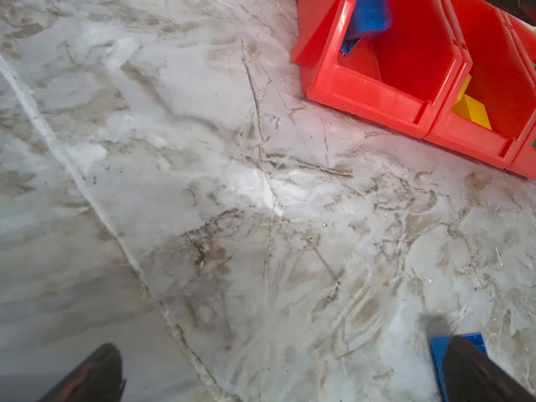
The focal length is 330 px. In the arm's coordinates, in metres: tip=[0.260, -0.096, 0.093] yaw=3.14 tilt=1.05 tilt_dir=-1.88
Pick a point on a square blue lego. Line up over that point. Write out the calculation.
Square blue lego: at (369, 15)
Going straight down, the gripper lands at: (194, 370)
Error right in the picture: about 0.119 m
Error up in the picture: about 0.270 m
Picture right, in the arm's axes = (cos(yaw), sin(yaw)) = (cos(3.14), sin(3.14)) = (-1.000, 0.002)
Picture up, in the arm's axes = (-sin(yaw), cos(yaw)) = (-0.002, -1.000)
Move = error right * picture right + error up * picture up = 0.119 * (-1.000, 0.002) + 0.270 * (-0.002, -1.000) = (-0.120, -0.270) m
New position = tip + move = (0.260, -0.096) + (-0.120, -0.270) = (0.140, -0.366) m
Length of the move = sqrt((-0.120)^2 + (-0.270)^2) = 0.295 m
Lined up before moving (within 0.02 m)? 0.295 >= 0.02, so no
